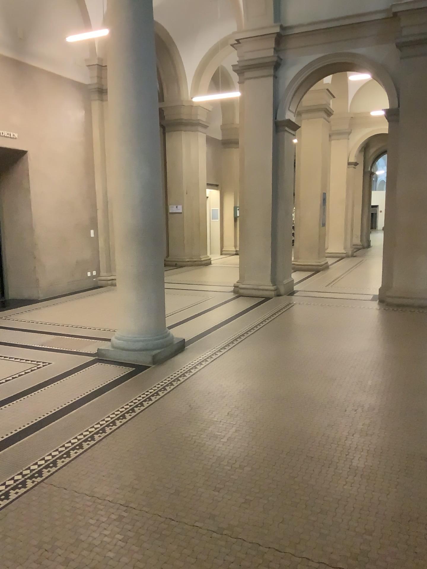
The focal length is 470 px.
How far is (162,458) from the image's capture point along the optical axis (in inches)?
118

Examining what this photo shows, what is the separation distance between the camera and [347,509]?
2.48 m

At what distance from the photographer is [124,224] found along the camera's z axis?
4.93 meters

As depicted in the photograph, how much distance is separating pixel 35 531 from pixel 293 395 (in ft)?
7.47

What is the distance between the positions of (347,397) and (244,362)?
125 centimetres

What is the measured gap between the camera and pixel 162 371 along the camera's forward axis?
4676 millimetres

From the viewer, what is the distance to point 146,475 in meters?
2.81

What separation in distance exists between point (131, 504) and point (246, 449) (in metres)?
0.88

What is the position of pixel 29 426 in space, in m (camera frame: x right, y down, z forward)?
(-1.34, 1.08, 3.44)

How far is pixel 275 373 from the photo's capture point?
4.52 meters

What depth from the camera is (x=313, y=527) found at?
234 centimetres

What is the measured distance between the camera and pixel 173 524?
237 centimetres

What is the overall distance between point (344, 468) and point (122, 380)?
7.47 feet

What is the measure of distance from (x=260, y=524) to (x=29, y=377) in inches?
113

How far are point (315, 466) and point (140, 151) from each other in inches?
139

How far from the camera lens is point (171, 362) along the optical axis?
493cm

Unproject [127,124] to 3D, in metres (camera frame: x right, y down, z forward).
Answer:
(-0.89, -1.60, 4.90)

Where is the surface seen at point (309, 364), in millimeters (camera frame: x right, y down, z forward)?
(965, 862, 4719)
